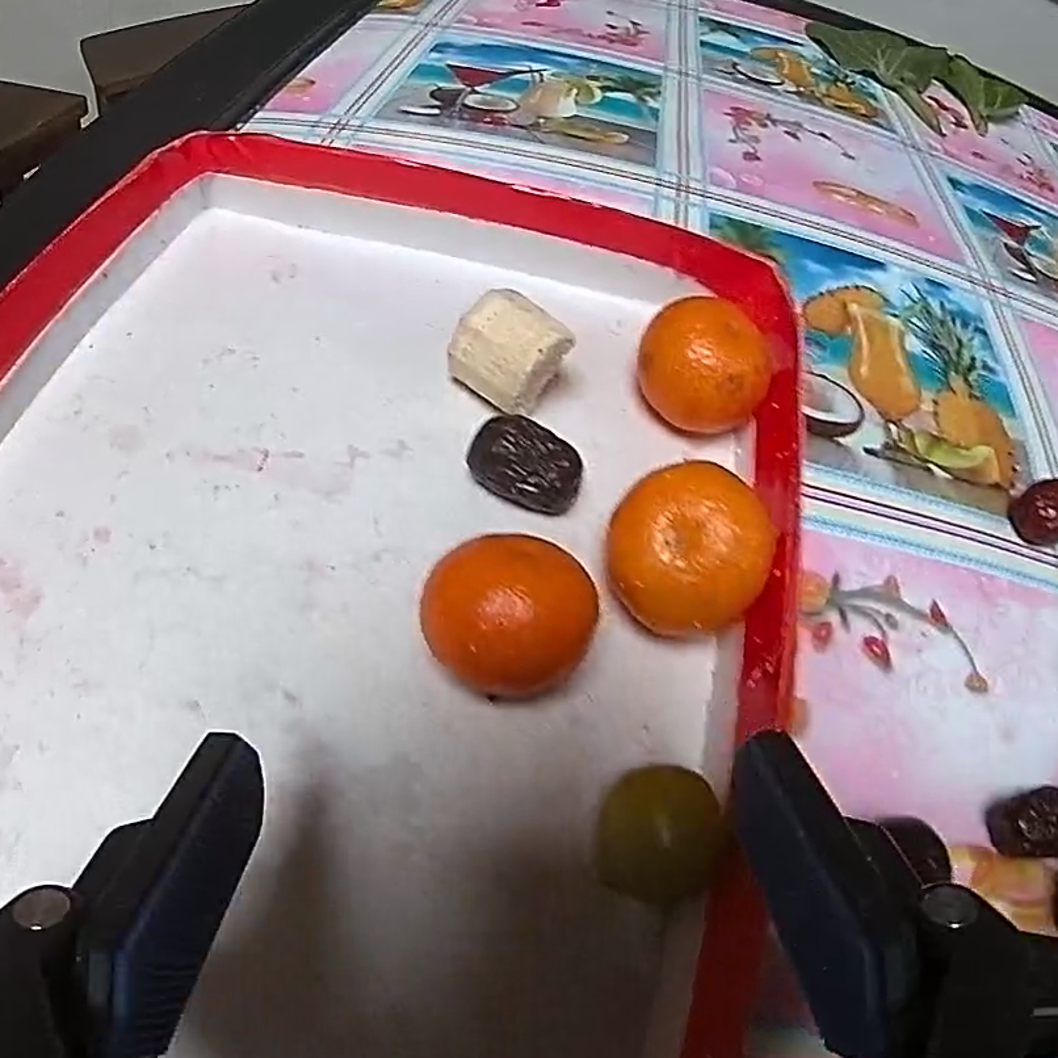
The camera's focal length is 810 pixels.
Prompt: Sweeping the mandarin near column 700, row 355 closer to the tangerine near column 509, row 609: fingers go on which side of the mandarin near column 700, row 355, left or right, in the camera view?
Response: right

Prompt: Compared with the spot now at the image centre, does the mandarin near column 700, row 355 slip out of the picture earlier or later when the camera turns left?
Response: earlier

